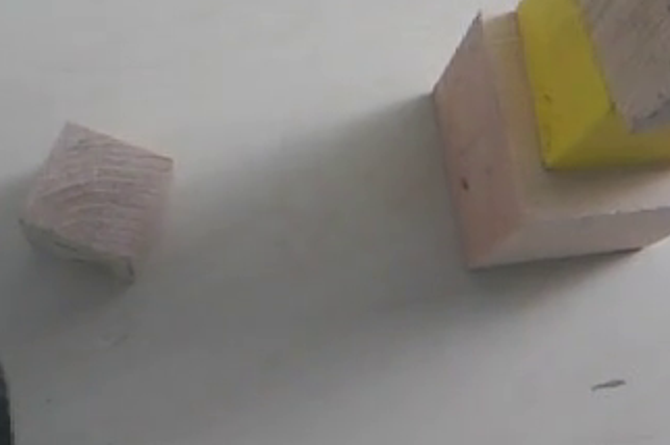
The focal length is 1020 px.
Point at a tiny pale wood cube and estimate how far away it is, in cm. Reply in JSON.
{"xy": [96, 200], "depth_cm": 34.6}
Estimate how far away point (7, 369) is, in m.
0.363
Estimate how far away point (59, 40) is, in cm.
40.1
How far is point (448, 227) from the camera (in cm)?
41.2
